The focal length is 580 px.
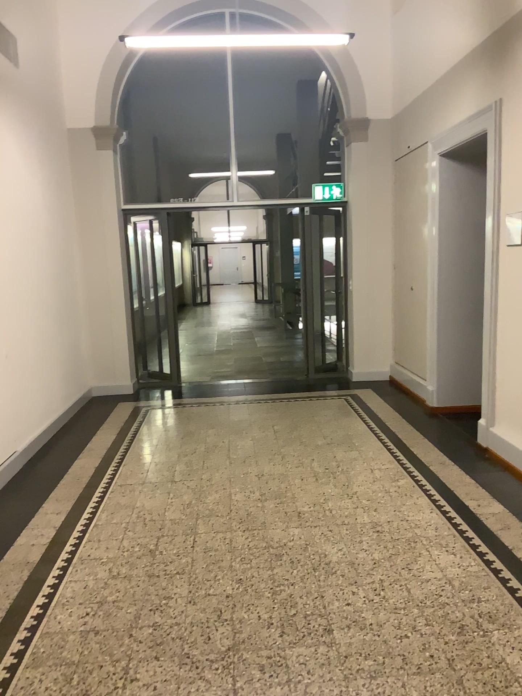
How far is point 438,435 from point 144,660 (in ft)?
10.3

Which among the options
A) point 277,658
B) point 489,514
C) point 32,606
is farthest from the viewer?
point 489,514

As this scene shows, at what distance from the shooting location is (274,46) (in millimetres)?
3887

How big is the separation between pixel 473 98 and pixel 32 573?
167 inches

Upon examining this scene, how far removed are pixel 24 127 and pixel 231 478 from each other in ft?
10.7

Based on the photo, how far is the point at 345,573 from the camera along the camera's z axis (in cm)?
274

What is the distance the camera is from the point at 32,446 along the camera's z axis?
4.60 meters

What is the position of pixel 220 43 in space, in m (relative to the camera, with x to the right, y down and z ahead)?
(-0.26, -1.95, 3.81)

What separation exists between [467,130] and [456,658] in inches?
142

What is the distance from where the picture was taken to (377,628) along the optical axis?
234 cm

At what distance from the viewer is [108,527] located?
3.31 m

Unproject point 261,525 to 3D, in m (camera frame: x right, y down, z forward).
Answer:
(0.01, 1.05, 3.29)

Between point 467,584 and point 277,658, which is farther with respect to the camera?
point 467,584

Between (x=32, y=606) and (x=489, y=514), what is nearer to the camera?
(x=32, y=606)

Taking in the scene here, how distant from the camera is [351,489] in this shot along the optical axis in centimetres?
374

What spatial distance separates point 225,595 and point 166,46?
3.36m

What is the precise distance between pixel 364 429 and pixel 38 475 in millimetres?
2617

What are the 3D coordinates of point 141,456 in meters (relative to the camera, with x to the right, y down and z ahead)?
(-0.91, 0.89, 4.44)

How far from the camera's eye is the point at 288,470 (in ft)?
13.5

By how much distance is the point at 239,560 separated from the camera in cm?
291

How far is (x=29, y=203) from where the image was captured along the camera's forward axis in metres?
4.76

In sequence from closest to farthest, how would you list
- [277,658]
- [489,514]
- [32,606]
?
[277,658] < [32,606] < [489,514]
